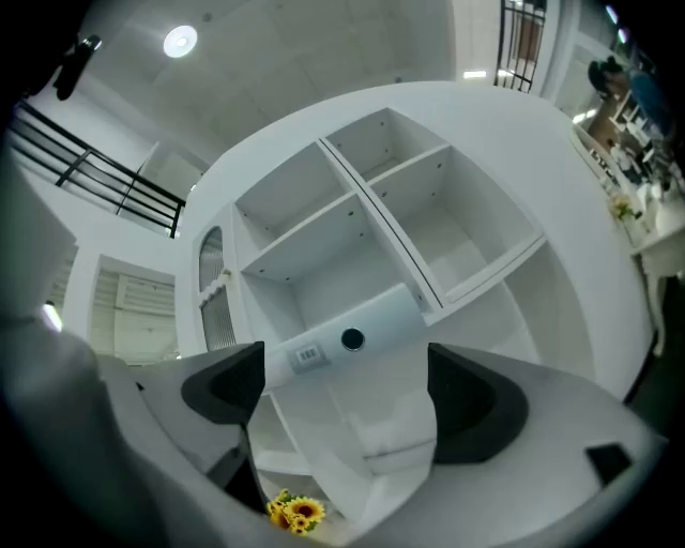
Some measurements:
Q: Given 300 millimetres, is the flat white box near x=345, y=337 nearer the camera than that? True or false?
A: True
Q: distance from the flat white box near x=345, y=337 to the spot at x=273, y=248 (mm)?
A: 324 millimetres
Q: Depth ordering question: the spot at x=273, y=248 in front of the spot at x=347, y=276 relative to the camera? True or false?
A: True
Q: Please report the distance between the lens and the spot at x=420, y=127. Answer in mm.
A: 374 millimetres
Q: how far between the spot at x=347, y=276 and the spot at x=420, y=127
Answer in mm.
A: 551 millimetres
